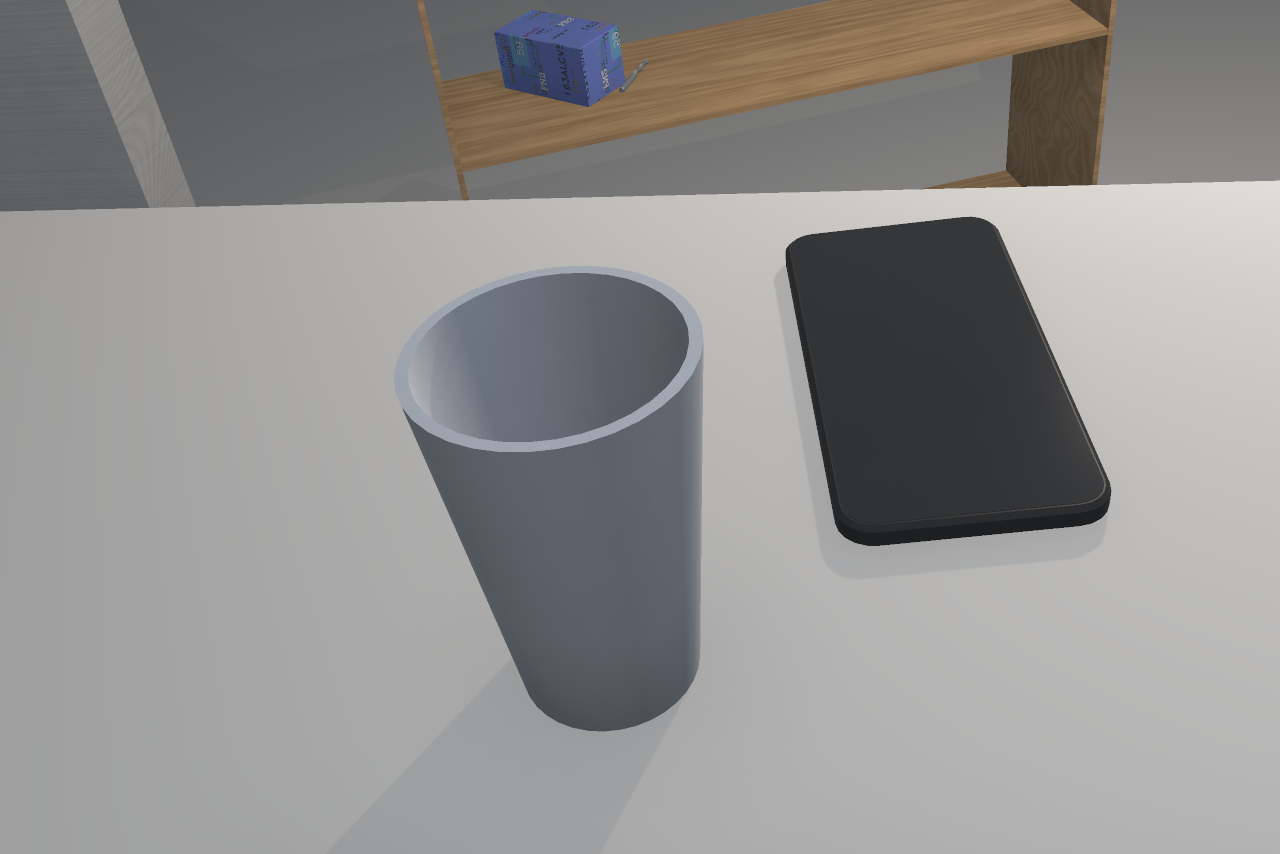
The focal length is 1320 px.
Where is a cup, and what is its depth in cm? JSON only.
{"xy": [580, 504], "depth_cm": 26.6}
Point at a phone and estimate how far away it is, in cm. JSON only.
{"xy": [936, 387], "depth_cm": 39.8}
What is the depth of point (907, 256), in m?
0.455
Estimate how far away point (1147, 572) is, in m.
0.342
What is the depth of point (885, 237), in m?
0.466
